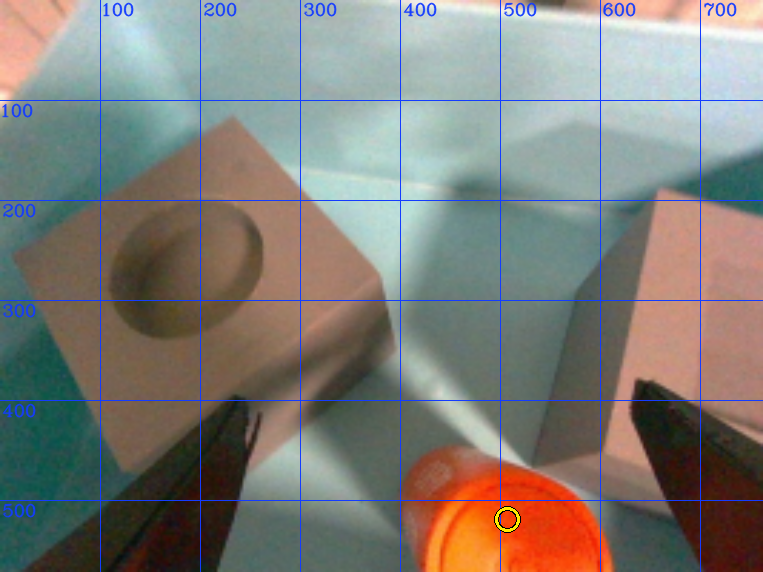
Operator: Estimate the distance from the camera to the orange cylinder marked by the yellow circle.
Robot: That's 4.4 in.
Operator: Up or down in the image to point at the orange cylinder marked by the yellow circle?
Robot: Move the hand down.
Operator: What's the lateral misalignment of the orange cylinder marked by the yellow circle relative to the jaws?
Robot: Approximately 0.9 in to the right.
